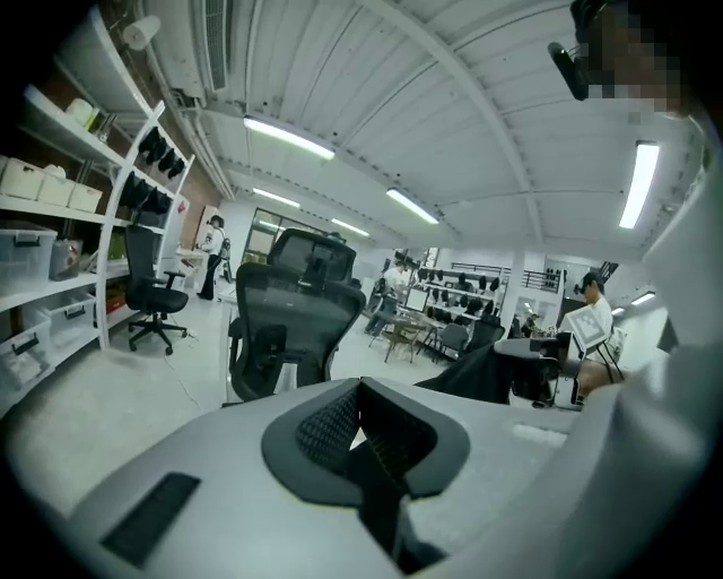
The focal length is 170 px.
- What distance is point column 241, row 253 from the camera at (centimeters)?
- About 451.9 cm.
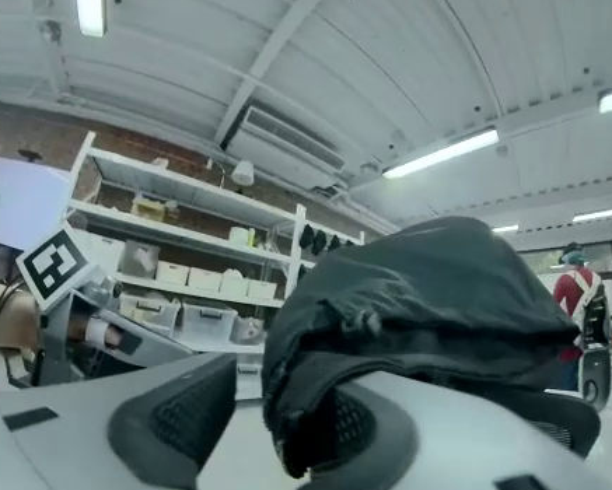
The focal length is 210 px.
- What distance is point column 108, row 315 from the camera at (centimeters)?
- About 13.1 cm.
